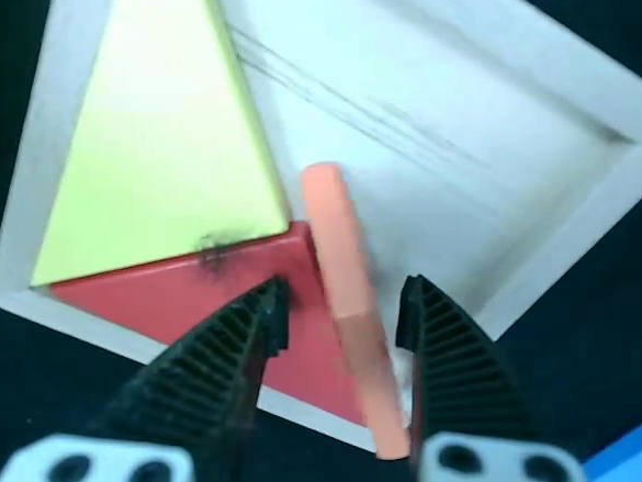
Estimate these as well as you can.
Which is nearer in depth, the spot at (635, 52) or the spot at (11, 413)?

the spot at (635, 52)

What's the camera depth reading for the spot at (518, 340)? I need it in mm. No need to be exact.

143mm

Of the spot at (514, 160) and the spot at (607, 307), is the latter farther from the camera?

yes

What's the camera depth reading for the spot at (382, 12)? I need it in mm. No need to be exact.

97mm

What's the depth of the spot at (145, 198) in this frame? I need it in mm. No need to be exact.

117mm

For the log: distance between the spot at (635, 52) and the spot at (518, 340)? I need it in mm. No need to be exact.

79mm

